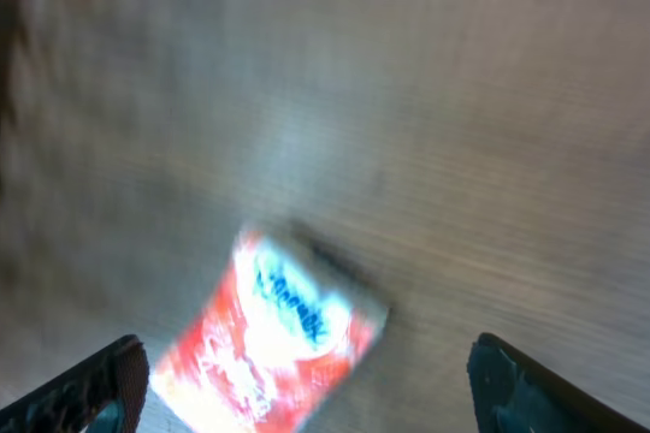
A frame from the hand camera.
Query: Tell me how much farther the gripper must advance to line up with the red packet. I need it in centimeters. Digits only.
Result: 3
